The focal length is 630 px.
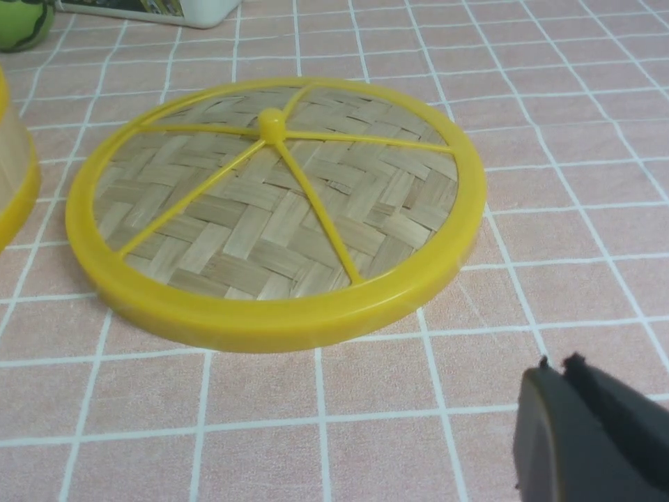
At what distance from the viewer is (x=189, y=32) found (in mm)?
532

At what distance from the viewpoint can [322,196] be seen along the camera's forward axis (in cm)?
31.2

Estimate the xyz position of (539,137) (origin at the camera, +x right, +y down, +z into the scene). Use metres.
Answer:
(0.126, -0.070, 0.397)

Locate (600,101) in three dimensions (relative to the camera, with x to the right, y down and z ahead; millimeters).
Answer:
(174, -98, 425)

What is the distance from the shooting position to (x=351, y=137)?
1.139 ft

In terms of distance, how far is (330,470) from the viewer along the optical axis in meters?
0.235

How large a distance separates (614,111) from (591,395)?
366 mm

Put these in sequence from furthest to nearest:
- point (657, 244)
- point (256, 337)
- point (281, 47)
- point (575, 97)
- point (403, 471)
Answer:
point (281, 47) → point (575, 97) → point (657, 244) → point (256, 337) → point (403, 471)

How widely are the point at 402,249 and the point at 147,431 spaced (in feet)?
0.445

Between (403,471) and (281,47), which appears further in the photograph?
(281,47)

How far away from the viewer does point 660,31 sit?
0.500 meters

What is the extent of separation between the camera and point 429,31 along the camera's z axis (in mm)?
515

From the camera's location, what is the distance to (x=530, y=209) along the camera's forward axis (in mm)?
346

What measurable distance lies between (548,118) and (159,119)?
24.5cm

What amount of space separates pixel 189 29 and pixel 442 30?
0.688 ft

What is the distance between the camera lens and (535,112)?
1.374ft

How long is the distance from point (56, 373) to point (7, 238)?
10.2 centimetres

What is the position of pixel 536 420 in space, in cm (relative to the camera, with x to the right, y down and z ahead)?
(3.0, 2.5, 9.5)

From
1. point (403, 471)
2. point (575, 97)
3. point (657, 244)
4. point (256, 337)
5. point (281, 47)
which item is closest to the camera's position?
point (403, 471)

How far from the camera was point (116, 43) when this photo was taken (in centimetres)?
52.0

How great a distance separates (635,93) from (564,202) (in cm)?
13.7

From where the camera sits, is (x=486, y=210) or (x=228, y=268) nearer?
(x=228, y=268)
